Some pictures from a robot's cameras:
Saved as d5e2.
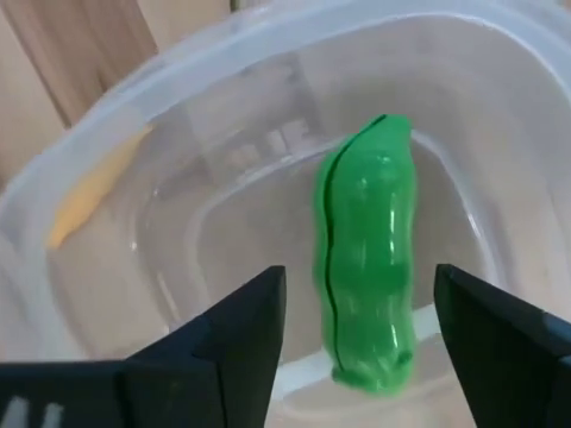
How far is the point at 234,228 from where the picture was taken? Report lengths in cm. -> about 14.1 centimetres
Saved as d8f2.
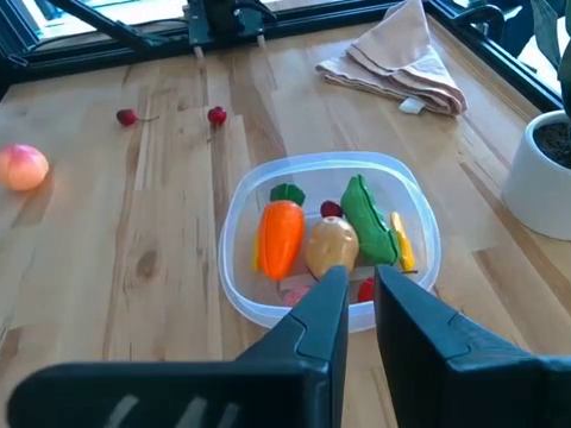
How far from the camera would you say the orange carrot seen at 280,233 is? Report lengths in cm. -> about 34.2 centimetres
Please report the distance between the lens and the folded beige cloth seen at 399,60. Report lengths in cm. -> about 59.1 centimetres
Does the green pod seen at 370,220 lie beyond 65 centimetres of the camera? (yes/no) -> no
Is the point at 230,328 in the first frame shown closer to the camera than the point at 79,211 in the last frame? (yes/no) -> yes
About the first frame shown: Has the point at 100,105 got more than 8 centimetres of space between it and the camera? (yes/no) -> yes
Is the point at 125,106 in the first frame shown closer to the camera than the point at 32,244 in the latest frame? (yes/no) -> yes
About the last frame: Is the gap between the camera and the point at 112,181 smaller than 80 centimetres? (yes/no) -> yes
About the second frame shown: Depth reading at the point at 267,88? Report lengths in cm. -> about 60.0 centimetres
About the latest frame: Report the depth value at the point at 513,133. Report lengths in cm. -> about 45.2 centimetres
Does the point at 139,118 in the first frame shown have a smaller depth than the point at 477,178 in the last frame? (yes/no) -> yes
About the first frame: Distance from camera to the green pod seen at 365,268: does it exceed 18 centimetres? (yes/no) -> no
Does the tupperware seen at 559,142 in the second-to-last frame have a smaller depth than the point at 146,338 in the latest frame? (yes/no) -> yes
